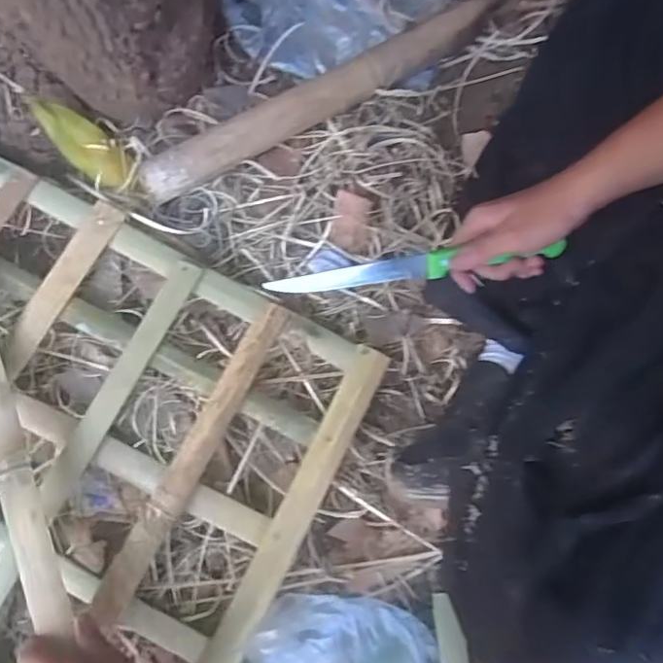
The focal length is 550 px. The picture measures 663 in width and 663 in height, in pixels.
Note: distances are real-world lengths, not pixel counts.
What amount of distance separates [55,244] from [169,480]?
0.923 feet

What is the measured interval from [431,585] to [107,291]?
43.2 cm

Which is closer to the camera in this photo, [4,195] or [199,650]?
[199,650]

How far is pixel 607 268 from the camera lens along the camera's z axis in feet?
1.62

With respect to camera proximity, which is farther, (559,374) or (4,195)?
(4,195)

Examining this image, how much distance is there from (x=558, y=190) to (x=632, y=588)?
0.29 metres

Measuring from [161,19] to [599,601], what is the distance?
1.904 feet

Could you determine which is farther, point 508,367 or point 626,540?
point 508,367

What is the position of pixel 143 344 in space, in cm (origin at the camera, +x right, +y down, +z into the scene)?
(-18.0, 1.3, 53.1)

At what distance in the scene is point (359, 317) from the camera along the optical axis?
0.56 meters

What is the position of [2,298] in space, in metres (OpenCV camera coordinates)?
(-0.336, -0.033, 0.566)

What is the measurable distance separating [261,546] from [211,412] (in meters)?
0.13

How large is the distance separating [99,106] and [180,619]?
513 millimetres

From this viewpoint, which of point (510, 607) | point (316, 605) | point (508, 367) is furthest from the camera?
point (508, 367)

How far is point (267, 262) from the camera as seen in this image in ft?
1.89

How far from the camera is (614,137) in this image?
16.81 inches

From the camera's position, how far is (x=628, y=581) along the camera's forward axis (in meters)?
0.35

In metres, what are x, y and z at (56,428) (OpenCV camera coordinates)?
(-0.259, 0.091, 0.524)

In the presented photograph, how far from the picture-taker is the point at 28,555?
44.3cm

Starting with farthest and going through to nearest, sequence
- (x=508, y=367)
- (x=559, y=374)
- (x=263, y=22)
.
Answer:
(x=263, y=22) → (x=508, y=367) → (x=559, y=374)

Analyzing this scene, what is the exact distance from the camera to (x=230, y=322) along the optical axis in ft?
1.87

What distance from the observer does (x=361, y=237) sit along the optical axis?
22.76 inches

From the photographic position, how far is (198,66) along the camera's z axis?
0.59 m
